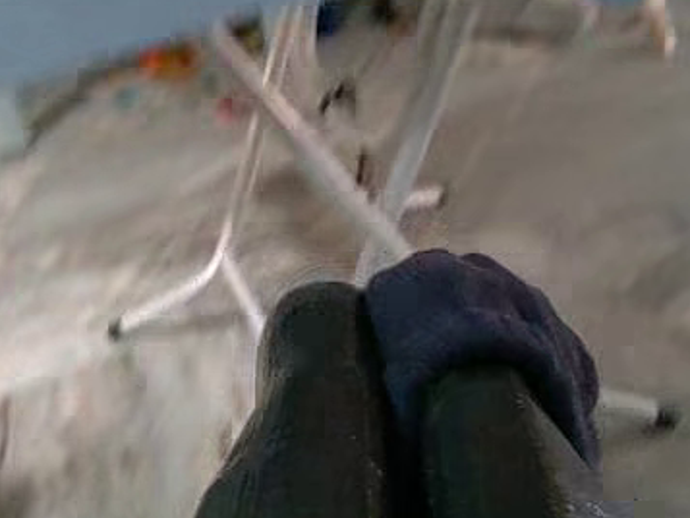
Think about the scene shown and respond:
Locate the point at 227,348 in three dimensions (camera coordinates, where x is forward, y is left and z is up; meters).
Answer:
(1.165, 0.173, -0.136)

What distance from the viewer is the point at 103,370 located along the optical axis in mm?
1167

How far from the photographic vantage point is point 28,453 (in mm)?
1064

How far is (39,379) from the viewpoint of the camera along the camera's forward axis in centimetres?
117.0

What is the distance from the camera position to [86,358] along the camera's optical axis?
118.9 centimetres

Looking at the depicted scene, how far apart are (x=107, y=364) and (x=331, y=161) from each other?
2.194 ft

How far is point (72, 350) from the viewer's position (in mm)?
1206

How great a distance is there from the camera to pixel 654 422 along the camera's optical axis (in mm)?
932

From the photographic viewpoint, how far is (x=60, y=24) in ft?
0.987

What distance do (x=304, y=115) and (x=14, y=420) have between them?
632 millimetres

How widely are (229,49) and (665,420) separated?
681 mm

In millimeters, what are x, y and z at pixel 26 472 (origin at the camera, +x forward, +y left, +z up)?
(1041, 429, -289)

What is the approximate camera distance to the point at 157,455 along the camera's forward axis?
1.034 m

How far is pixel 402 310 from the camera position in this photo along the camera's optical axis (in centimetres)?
8.0

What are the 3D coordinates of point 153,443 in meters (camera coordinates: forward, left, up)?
(1.050, 0.257, -0.251)
